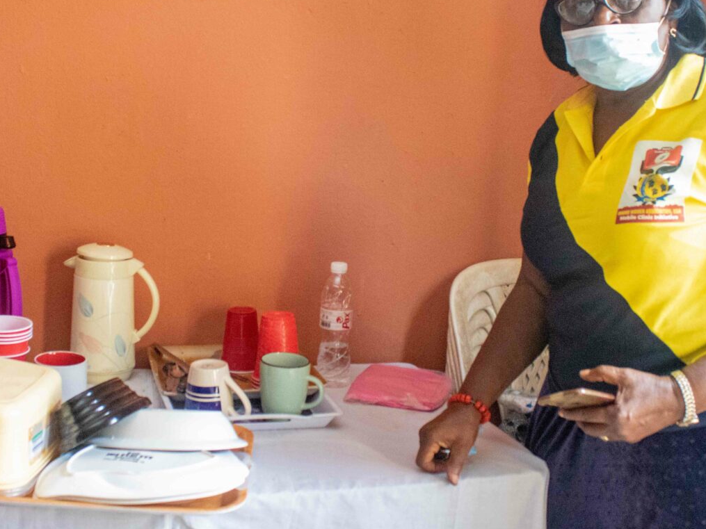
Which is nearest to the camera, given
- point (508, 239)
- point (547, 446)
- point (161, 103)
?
point (547, 446)

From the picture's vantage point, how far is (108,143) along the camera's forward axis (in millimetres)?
1647

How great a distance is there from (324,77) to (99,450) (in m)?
1.04

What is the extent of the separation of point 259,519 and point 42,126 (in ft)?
3.16

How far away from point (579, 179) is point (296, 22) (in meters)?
0.79

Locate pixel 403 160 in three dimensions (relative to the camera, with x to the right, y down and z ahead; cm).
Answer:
(12, -25, 189)

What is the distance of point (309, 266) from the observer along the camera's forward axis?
1850mm

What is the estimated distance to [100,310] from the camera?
1515 millimetres

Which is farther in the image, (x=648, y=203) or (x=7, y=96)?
(x=7, y=96)

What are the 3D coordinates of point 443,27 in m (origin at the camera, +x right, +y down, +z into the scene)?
(0.22, -0.57, 1.87)

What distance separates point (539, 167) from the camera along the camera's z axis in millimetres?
1408

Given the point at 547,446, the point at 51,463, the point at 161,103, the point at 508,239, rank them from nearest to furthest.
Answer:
the point at 51,463
the point at 547,446
the point at 161,103
the point at 508,239

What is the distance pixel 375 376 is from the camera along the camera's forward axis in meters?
1.65

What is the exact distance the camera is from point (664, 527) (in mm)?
1195

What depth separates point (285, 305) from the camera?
1842 mm

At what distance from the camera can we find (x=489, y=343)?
142 centimetres

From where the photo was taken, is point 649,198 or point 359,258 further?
point 359,258

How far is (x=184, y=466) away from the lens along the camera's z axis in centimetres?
103

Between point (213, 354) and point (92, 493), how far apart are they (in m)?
0.73

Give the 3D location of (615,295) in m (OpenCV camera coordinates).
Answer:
(0.40, 0.05, 1.21)

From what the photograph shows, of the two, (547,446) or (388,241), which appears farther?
(388,241)

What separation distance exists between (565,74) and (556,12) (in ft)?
2.23

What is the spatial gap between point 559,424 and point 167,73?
1.06 meters
